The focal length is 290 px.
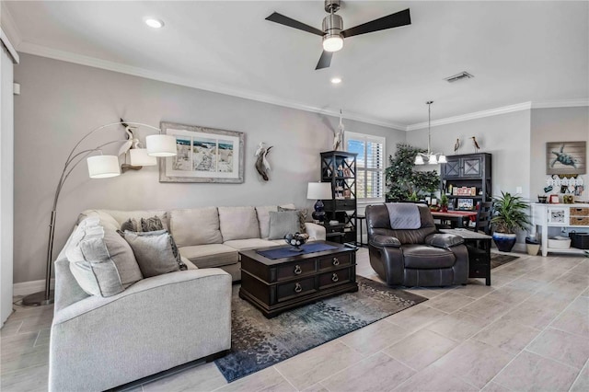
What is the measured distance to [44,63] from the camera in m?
3.31

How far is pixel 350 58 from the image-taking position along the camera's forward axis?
11.4ft

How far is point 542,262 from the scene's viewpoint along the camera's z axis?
182 inches

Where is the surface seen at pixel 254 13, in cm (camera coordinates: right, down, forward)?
(-36, -163, 261)

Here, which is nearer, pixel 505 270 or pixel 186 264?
pixel 186 264

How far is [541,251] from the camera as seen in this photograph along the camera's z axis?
514 cm

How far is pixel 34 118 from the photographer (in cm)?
326

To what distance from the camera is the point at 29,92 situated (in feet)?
10.6

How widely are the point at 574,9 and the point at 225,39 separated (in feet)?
10.5

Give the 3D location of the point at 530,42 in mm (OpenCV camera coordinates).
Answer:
(2516, -1633, 3111)

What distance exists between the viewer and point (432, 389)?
5.71 ft

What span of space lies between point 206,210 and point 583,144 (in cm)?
652

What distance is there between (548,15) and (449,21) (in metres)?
0.85

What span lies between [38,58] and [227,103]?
7.35ft

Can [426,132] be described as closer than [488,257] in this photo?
No

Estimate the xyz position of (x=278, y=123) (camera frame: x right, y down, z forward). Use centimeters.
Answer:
(-28, -127, 511)

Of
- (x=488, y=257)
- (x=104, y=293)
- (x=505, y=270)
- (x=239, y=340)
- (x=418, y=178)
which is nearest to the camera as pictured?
(x=104, y=293)

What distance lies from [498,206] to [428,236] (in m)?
2.44

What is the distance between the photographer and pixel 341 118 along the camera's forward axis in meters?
6.03

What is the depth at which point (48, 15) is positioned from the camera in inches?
105

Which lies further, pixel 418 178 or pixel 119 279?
pixel 418 178

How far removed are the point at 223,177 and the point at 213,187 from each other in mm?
221

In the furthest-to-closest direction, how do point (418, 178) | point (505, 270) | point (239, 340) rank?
1. point (418, 178)
2. point (505, 270)
3. point (239, 340)
